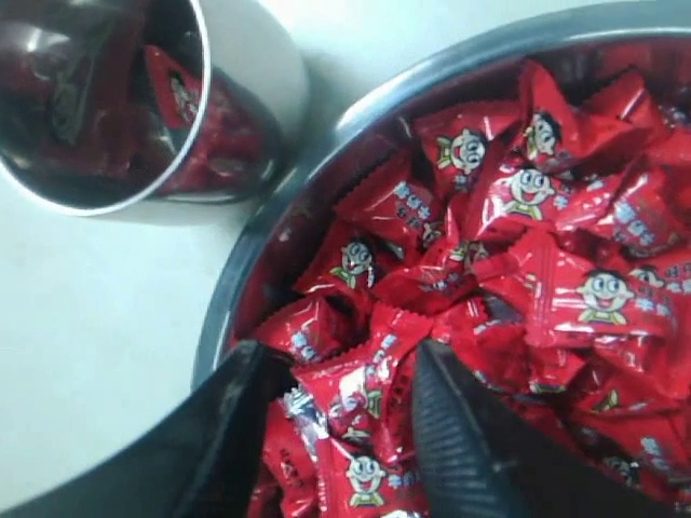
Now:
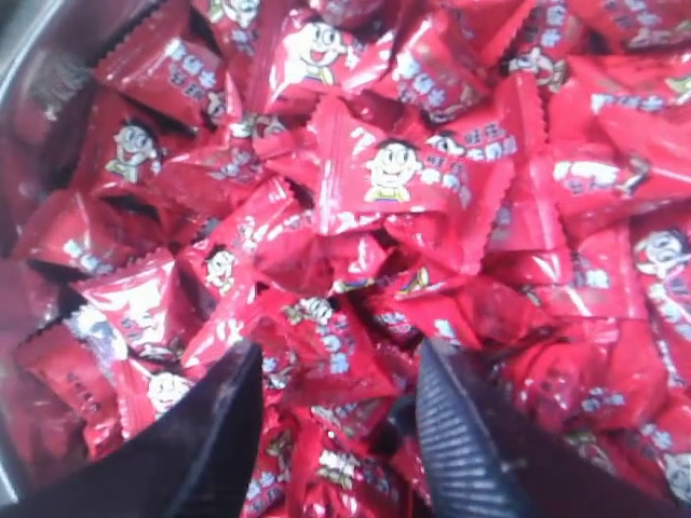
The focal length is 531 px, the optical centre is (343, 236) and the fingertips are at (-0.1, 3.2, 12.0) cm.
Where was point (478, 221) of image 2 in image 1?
[685, 350]
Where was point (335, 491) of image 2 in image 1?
out of view
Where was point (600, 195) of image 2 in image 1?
out of view
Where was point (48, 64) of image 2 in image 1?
[306, 202]
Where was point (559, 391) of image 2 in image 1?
out of view
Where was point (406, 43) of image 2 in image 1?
[624, 194]
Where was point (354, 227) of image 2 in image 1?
[564, 343]
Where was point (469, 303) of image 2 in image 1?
[682, 425]
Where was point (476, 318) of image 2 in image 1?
[687, 440]
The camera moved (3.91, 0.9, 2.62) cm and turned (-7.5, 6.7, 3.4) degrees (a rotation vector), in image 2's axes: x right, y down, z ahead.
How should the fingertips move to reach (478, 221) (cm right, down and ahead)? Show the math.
Same point in image 1: (685, 350)
Lens distortion: small
Without the rotation = (685, 350) rotated by (7.5, -6.7, -3.4) degrees = (602, 257)
Disparity in x = 602 - 478 = 124 px
Pixels from centre = 602 - 343 = 259 px
Depth = (focal length × move right - pixels from centre × move ahead) / disparity = (531 × 3.91 - 259 × 2.62) / 124 = (2076.21 - 678.58) / 124 = 1397.63 / 124 = 11.3 cm
Right of the camera = (x - centre x) × depth / focal length = (478 - 343) × 11.3 / 531 = 2.9 cm
Down from the camera = (y - centre y) × depth / focal length = (221 - 236) × 11.3 / 531 = -0.3 cm
From the fingertips = (right, down, depth) - fingertips = (2.9, -0.3, 11.3) - (-0.1, 3.2, 12.0) = (3.0, -3.5, -0.7) cm
Would closing now pinch that exact spot? no
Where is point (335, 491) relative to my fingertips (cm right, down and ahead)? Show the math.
Same point in image 1: out of view, so can't triangulate
Estimated depth ≈ 13.3 cm
Right of the camera = (x - centre x) × depth / focal length = (335 - 343) × 13.3 / 531 = -0.2 cm
Down from the camera = (y - centre y) × depth / focal length = (491 - 236) × 13.3 / 531 = 6.4 cm
From the fingertips = (right, down, depth) - fingertips = (-0.2, 6.4, 13.3) - (-0.1, 3.2, 12.0) = (-0.1, 3.2, 1.3) cm
Would closing now pinch that exact spot? no
